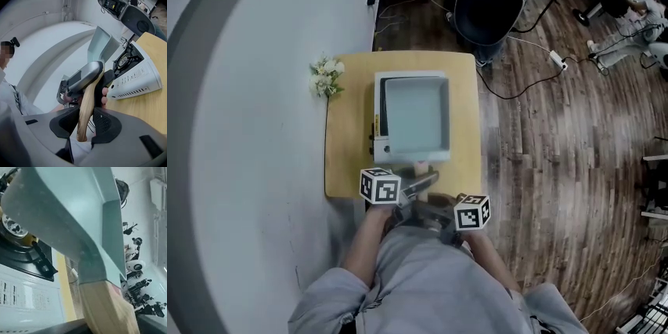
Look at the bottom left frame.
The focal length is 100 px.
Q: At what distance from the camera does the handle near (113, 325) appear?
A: That's 5 cm.
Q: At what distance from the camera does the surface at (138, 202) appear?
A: That's 312 cm.
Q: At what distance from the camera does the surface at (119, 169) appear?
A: That's 238 cm.
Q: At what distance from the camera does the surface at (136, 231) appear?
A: That's 406 cm.
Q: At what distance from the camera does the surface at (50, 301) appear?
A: That's 19 cm.
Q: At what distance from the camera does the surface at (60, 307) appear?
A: That's 19 cm.
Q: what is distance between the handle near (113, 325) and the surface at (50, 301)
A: It's about 16 cm.
